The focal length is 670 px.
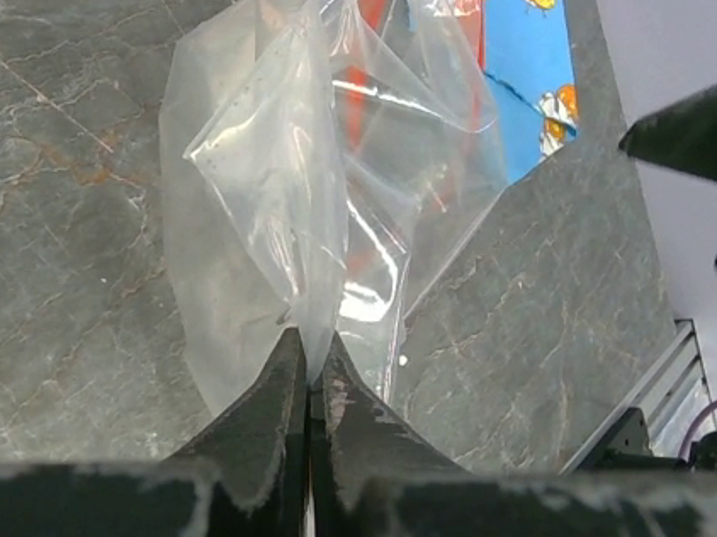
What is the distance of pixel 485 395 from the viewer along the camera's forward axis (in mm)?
473

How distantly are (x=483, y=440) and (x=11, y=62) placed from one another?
0.369 m

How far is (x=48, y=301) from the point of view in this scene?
0.844ft

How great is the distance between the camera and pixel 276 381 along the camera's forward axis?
0.106m

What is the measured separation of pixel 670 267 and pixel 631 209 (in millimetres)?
122

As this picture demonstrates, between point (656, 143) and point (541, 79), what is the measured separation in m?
0.369

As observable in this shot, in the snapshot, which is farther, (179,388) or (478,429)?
(478,429)

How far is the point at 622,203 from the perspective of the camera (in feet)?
2.305

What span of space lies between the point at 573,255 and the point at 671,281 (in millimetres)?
264

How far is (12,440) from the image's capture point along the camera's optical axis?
0.242 meters

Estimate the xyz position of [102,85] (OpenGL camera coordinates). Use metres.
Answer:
(-0.113, 0.081, -0.285)

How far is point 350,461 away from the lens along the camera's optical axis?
0.249 ft

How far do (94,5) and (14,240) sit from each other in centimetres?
11.3

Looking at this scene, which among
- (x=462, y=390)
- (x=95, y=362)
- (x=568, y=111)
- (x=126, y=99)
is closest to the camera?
(x=95, y=362)

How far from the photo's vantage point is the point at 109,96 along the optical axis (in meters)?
0.286

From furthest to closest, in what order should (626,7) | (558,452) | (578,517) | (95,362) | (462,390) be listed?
(626,7), (558,452), (462,390), (95,362), (578,517)

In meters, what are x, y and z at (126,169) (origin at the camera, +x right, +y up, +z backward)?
(-0.103, 0.044, -0.289)

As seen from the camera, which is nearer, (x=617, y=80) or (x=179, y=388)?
(x=179, y=388)

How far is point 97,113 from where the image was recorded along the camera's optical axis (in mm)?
281

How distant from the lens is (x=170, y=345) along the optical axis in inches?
11.62

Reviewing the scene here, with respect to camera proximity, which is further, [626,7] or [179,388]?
[626,7]

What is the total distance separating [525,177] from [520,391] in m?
0.175

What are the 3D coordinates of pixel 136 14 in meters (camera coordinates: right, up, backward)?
(-0.104, 0.119, -0.301)
